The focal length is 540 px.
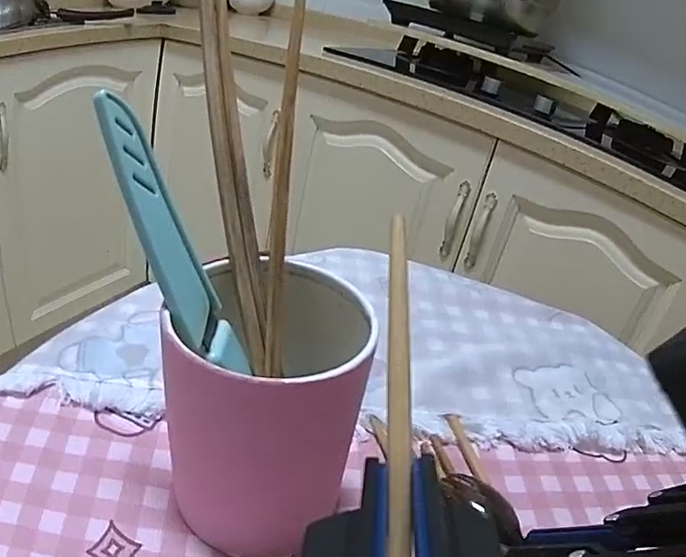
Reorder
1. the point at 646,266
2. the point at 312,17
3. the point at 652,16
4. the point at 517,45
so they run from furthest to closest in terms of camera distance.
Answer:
1. the point at 312,17
2. the point at 652,16
3. the point at 517,45
4. the point at 646,266

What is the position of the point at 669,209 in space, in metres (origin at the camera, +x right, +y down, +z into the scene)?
(0.474, -0.114, 0.691)

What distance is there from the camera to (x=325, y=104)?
97.0cm

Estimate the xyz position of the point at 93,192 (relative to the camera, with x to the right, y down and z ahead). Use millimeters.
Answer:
(-590, -214, 1183)

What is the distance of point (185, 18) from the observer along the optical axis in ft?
4.082

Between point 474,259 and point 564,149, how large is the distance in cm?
24.8

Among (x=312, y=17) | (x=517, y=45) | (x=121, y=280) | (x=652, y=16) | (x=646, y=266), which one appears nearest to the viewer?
(x=646, y=266)

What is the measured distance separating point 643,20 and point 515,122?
65.9cm

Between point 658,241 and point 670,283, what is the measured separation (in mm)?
70

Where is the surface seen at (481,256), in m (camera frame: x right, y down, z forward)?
(0.233, -0.039, 0.898)

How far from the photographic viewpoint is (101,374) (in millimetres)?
295

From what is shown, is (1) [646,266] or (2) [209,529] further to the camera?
(1) [646,266]

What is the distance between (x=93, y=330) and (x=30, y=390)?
0.066 m

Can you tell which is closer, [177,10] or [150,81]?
[150,81]

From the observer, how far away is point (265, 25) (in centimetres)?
128.5

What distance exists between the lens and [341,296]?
0.225 meters

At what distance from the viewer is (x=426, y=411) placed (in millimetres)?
319

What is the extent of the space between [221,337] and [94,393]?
0.122m

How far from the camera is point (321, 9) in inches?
60.20

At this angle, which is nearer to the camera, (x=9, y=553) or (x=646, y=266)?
(x=9, y=553)

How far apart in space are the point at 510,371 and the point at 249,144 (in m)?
0.869

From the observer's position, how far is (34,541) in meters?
0.197

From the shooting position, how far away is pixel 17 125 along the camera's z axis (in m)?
0.924
